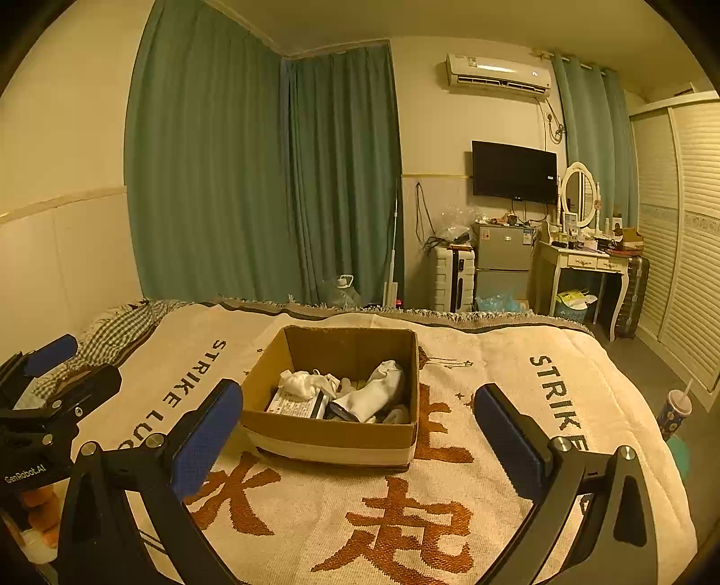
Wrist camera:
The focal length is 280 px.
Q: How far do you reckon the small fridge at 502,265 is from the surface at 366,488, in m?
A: 1.71 m
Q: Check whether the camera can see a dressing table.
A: Yes
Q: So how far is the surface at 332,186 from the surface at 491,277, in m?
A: 1.41 m
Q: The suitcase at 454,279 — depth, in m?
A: 1.72 m
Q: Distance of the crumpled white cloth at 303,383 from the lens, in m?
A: 0.37 m
